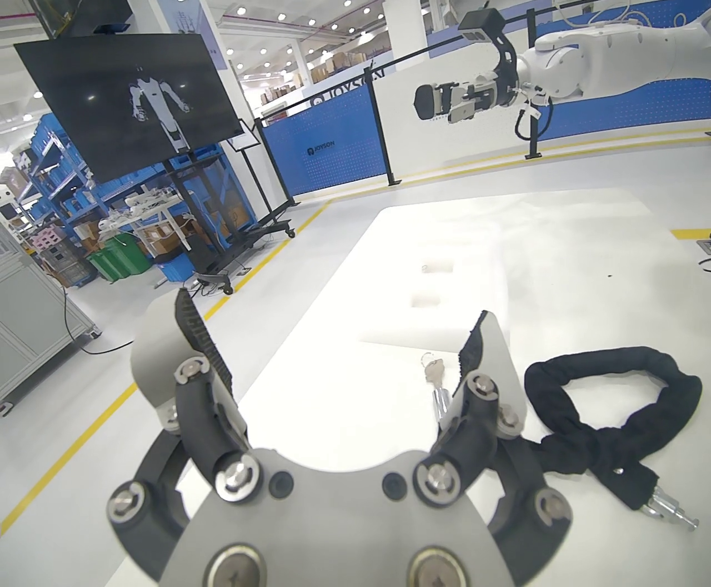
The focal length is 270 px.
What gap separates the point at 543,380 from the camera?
259 millimetres

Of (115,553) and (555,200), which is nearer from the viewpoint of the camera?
(555,200)

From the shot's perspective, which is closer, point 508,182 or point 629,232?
point 629,232

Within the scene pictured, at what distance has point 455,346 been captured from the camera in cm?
33.7

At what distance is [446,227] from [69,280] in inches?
227.88

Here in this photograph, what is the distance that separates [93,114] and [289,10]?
443.7 centimetres

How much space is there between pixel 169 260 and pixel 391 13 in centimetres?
423.5

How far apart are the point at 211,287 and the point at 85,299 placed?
2.426 m

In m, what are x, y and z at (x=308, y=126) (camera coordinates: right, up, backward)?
(-0.390, 2.096, -3.184)

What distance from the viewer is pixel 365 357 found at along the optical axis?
377 millimetres

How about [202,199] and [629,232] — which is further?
[202,199]

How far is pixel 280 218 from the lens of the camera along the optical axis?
3.603 meters

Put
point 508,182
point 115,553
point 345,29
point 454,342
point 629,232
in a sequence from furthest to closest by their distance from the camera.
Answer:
point 345,29 > point 508,182 > point 115,553 > point 629,232 > point 454,342

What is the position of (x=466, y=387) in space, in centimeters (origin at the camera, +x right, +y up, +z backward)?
(4.0, -2.8, -8.2)

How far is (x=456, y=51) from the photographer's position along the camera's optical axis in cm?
227.0

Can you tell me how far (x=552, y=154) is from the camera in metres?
2.353

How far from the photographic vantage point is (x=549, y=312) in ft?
1.156

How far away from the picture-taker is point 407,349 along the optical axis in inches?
14.46

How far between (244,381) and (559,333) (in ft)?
4.308

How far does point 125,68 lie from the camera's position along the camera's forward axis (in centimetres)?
164.3

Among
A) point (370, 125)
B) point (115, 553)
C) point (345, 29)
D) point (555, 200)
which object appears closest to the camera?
point (555, 200)

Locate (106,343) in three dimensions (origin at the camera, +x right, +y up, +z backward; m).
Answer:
(-1.992, -0.385, -2.180)

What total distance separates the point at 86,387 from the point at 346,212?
8.814 feet
